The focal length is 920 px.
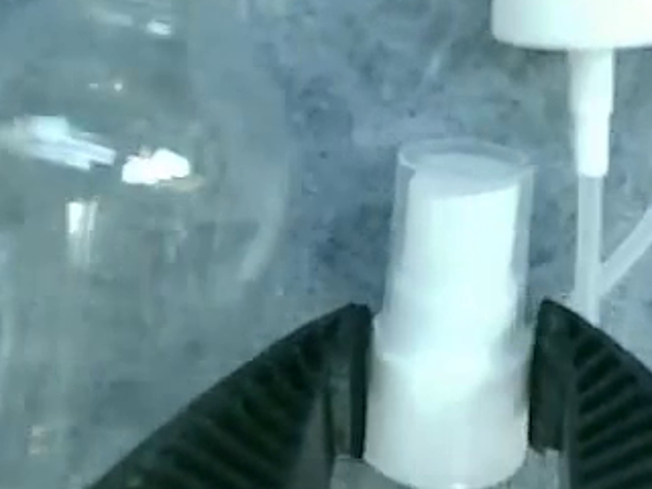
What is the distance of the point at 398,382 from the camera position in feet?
0.381

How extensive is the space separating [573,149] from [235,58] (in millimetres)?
47

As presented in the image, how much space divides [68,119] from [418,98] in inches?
1.87

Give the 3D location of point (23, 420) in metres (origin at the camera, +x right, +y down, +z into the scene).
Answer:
(-0.045, 0.026, 0.147)

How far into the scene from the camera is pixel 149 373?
0.141 meters

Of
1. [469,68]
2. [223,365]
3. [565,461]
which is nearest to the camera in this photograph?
[565,461]

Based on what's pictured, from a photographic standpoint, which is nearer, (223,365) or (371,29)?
(371,29)

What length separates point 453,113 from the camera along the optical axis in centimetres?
12.1

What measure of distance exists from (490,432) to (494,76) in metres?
0.046

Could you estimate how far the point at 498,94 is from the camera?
0.119 metres

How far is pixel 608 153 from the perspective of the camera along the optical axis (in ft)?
0.391

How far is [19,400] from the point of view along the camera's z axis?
0.146 meters

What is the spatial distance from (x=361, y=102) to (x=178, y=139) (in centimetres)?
2.6

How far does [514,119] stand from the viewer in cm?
12.0

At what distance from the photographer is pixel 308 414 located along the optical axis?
0.105 m

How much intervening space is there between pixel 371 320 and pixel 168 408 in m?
0.036

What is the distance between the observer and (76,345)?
141 mm

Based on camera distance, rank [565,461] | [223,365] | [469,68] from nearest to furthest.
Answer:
[565,461]
[469,68]
[223,365]

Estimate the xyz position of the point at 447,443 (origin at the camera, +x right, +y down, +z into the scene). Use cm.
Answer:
(1.5, 2.4, 11.4)

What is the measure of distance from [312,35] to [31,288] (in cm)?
5.5

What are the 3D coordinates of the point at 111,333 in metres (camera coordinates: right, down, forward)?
(-0.031, 0.013, 0.139)

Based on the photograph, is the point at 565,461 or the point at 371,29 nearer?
the point at 565,461
